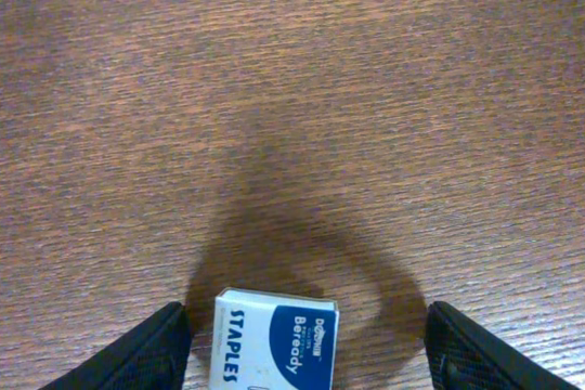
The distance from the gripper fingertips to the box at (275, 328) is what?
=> About 13 mm.
